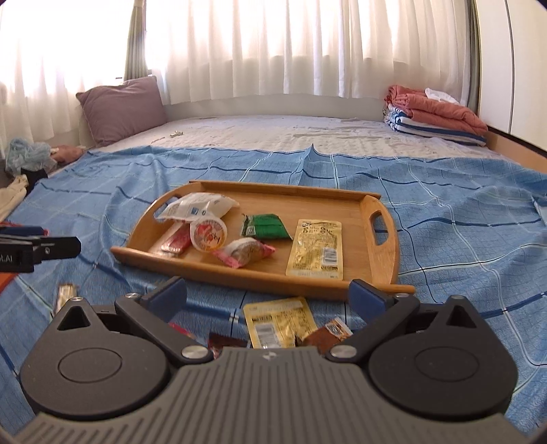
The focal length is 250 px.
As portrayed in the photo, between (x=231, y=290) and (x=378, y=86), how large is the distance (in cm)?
156.8

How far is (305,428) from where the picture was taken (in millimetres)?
34

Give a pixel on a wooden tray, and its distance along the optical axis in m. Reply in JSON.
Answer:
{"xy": [328, 205], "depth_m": 0.430}

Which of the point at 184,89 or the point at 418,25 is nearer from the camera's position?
the point at 418,25

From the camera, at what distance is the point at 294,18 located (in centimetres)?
119.1

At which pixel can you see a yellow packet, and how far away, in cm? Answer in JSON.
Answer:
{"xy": [316, 248], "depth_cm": 31.9}

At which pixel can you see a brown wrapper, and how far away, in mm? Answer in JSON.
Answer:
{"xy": [328, 335], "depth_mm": 199}

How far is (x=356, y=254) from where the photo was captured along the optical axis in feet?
1.022

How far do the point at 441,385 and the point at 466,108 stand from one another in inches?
58.60

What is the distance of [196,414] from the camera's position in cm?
3.6

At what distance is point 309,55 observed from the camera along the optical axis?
1320 millimetres

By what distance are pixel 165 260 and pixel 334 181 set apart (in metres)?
0.387

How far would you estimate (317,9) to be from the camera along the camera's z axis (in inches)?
44.25

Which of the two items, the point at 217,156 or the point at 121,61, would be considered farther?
the point at 121,61

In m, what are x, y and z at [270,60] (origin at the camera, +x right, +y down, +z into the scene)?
(-0.004, -0.985, 1.379)

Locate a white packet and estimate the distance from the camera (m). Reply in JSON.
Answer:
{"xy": [198, 207], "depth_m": 0.360}

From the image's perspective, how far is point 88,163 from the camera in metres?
0.813

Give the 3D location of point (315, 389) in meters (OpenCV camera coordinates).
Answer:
(0.009, 0.036, 0.044)

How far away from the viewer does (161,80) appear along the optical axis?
5.096 ft

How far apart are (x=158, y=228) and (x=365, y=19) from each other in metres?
1.618

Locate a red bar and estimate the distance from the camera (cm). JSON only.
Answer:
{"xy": [176, 239], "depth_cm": 33.6}

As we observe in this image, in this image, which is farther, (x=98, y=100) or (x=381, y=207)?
(x=98, y=100)

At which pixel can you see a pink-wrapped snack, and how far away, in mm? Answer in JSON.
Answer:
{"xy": [244, 253], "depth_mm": 283}
